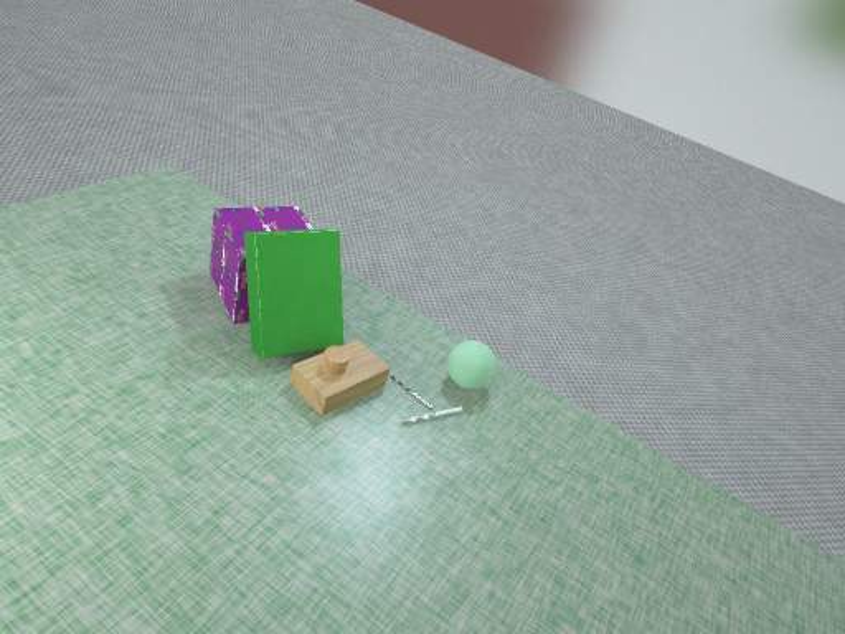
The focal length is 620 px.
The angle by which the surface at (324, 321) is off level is 62 deg.
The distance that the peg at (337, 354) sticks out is 0.018 m.
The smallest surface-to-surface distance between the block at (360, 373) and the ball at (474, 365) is 0.072 m.
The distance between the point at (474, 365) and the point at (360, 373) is 0.128 m.
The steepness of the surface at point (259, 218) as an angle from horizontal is 0 deg.
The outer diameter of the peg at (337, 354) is 0.027 m.
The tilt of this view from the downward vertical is 55 deg.
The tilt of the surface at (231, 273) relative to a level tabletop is 89 deg.
